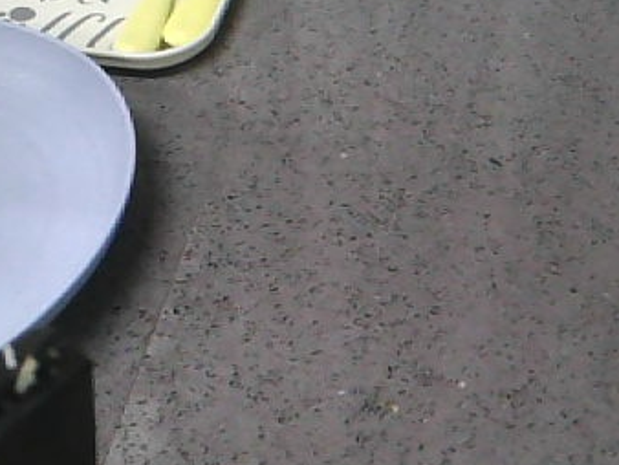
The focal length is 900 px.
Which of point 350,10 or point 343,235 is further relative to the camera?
point 350,10

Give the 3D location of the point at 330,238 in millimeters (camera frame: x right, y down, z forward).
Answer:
(9, 3, 369)

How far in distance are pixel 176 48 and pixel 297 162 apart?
0.293 feet

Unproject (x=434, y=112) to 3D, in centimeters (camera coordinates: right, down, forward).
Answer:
(5.9, -5.6, 42.0)

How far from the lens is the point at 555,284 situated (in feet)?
1.149

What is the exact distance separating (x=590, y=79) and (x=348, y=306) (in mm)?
182

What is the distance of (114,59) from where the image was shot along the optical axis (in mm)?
436

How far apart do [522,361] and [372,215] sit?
0.089m

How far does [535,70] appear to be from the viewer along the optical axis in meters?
0.439

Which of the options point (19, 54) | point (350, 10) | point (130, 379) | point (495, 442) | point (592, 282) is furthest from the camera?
point (350, 10)

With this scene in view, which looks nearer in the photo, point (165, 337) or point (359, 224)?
point (165, 337)

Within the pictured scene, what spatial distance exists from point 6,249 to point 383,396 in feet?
0.524

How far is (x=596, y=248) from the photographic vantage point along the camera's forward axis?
0.361m

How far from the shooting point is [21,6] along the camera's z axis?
482mm

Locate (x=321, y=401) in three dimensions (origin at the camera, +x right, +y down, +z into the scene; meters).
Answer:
(0.004, 0.058, 0.320)

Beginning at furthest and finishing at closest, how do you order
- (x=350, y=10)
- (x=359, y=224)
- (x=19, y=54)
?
(x=350, y=10) > (x=19, y=54) > (x=359, y=224)

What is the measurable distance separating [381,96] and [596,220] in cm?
11.9

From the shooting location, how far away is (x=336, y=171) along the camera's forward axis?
0.395 m

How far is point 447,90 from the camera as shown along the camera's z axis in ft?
1.411

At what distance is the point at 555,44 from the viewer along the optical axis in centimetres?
45.3

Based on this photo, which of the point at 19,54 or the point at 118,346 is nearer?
the point at 118,346

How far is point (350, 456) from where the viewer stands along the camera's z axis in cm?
30.6

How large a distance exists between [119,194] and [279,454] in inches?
4.50
